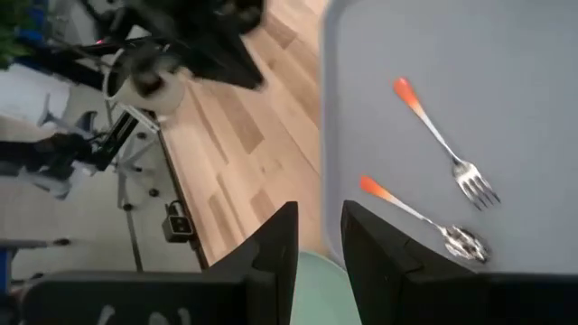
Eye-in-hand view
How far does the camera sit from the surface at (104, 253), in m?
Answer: 2.813
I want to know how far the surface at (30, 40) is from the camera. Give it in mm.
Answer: 519
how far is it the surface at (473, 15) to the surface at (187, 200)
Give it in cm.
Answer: 59.0
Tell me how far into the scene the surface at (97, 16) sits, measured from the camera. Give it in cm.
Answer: 105.5
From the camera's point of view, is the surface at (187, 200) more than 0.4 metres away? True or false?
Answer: True
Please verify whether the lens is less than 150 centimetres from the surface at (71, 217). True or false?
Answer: False
